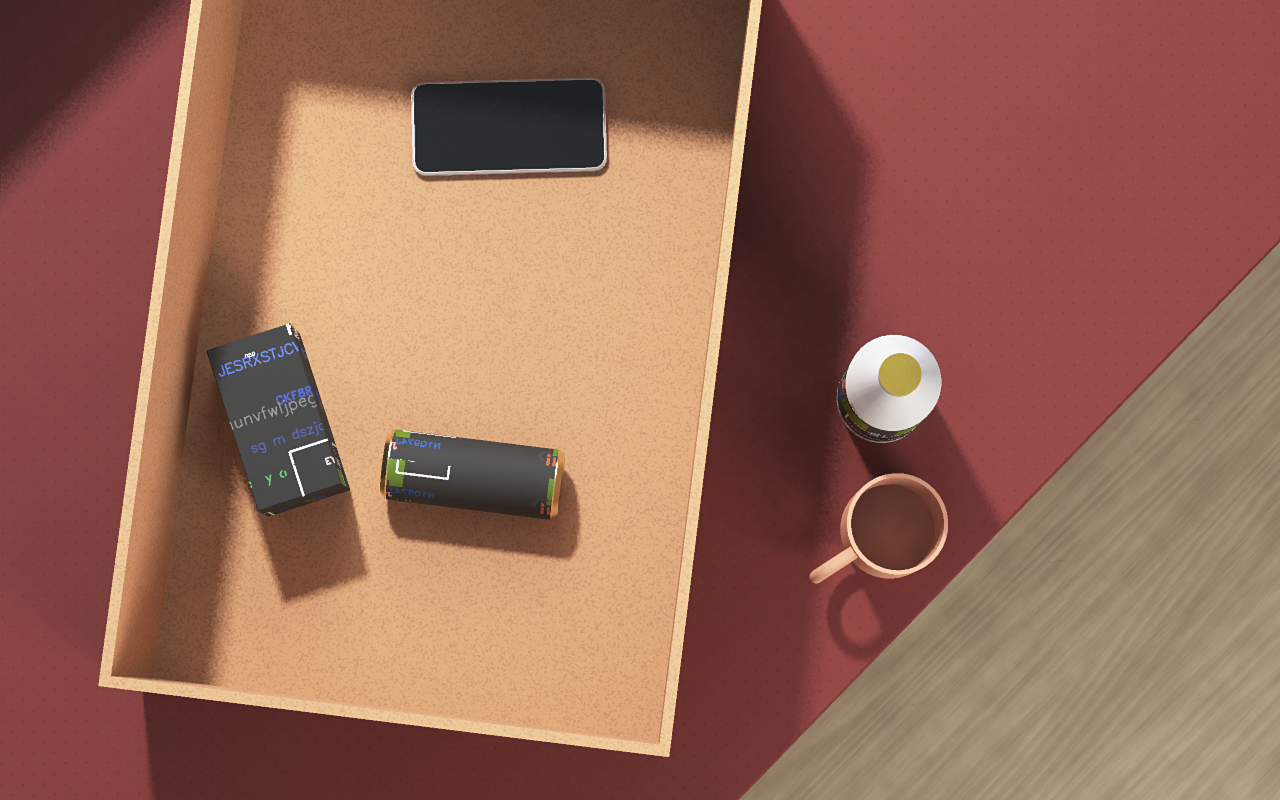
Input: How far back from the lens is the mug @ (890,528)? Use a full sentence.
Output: In this image, the depth of the mug @ (890,528) is roughly 2.8 m.
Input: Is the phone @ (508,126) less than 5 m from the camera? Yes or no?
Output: yes
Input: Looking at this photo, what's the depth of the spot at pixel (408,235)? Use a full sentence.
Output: From where the picture was taken, the spot at pixel (408,235) is about 2.8 m away.
